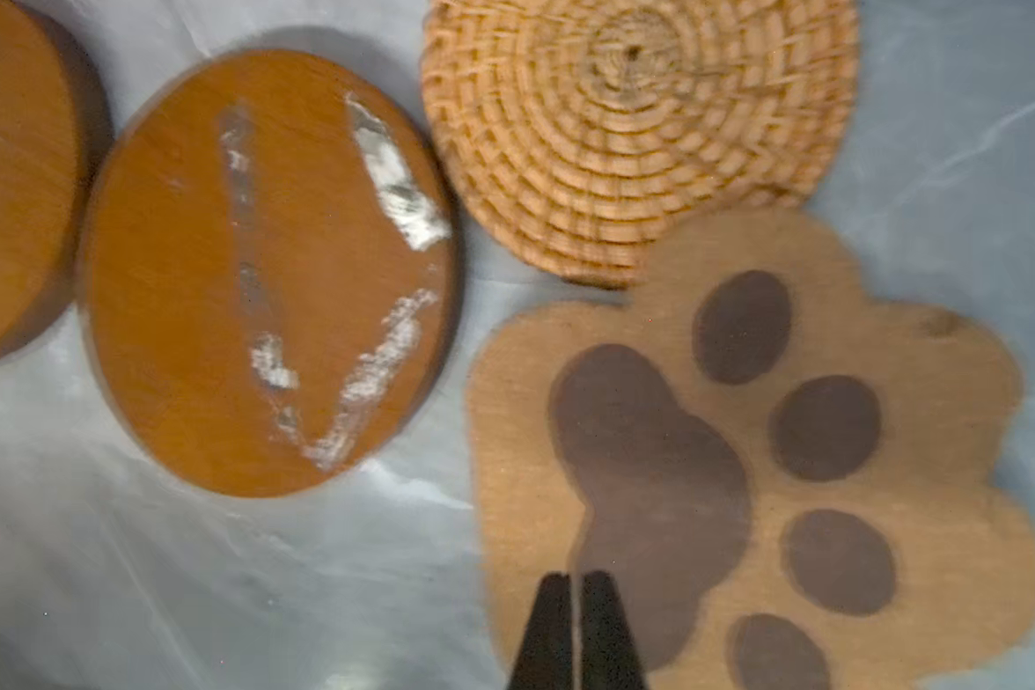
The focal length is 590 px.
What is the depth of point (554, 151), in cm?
14.8
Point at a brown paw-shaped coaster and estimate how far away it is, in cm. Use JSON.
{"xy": [759, 484], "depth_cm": 13.0}
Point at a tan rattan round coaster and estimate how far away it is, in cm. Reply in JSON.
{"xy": [638, 47], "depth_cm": 14.6}
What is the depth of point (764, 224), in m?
0.132
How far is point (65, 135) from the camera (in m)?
0.167
